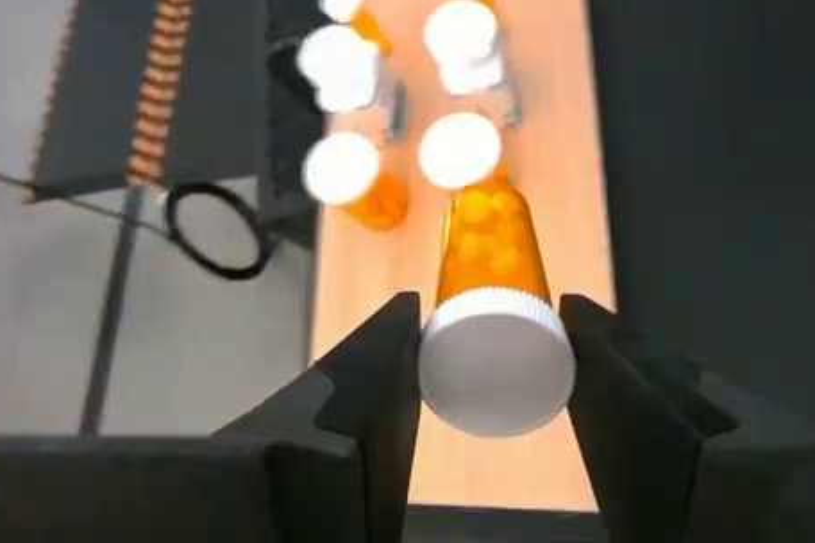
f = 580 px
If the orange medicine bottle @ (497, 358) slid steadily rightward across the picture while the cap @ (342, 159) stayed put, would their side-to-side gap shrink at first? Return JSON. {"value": "no"}
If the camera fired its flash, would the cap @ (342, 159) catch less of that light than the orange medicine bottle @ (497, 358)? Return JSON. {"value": "yes"}
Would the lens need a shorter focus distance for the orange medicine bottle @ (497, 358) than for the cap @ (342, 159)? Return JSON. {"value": "yes"}
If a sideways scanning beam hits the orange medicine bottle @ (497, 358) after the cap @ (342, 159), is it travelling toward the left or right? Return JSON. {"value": "right"}
